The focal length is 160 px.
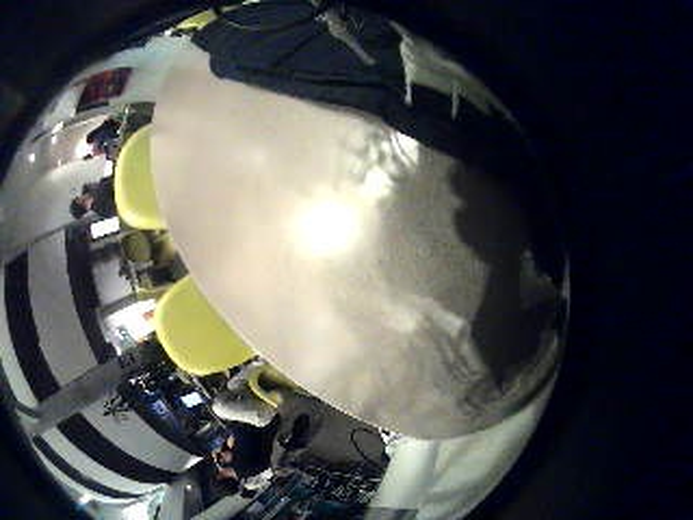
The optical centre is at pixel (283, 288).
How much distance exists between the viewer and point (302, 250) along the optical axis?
9.4cm

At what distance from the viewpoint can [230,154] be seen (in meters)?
0.098

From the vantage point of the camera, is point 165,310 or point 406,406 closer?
point 406,406

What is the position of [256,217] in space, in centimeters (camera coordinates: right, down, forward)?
(-1.8, -4.9, 10.6)

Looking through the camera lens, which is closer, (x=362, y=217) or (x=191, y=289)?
(x=362, y=217)

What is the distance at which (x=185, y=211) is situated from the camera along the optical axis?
0.170 meters

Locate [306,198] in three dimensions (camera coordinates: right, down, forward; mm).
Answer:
(13, -49, 80)

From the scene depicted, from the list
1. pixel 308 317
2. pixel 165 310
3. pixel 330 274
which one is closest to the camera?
pixel 330 274

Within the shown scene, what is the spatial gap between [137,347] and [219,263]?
4259mm

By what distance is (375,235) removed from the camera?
66 mm

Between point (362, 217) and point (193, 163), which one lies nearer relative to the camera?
point (362, 217)

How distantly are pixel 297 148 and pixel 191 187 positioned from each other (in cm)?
13.4

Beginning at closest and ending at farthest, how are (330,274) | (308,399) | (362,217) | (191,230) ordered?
(362,217) < (330,274) < (191,230) < (308,399)

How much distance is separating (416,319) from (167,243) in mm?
2849

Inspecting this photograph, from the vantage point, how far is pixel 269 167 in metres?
0.085

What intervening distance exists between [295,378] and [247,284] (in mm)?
102

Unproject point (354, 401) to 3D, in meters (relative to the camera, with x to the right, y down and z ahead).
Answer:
(0.060, 0.095, 0.111)

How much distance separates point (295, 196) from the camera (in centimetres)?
8.3

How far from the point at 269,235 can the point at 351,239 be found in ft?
0.176

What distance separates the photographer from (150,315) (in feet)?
11.916

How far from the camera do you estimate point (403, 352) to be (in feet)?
0.243

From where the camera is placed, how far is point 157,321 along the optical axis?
563mm

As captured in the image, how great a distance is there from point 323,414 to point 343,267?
1.647 metres
